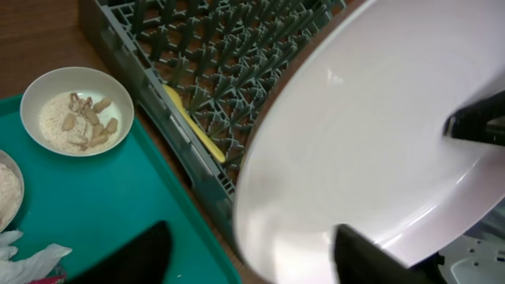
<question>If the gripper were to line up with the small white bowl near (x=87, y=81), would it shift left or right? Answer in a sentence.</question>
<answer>With respect to the fingers, the small white bowl near (x=87, y=81) is located on the left.</answer>
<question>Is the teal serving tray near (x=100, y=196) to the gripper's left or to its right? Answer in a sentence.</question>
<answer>With the gripper as reference, the teal serving tray near (x=100, y=196) sits to the left.</answer>
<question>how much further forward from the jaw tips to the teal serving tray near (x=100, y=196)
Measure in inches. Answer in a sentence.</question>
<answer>Looking down the gripper's axis, the fingertips are behind the teal serving tray near (x=100, y=196) by 8.1 inches.</answer>
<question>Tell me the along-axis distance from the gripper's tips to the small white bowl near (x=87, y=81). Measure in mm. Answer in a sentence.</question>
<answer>The approach-axis offset between the TCP and the small white bowl near (x=87, y=81) is 281 millimetres.</answer>
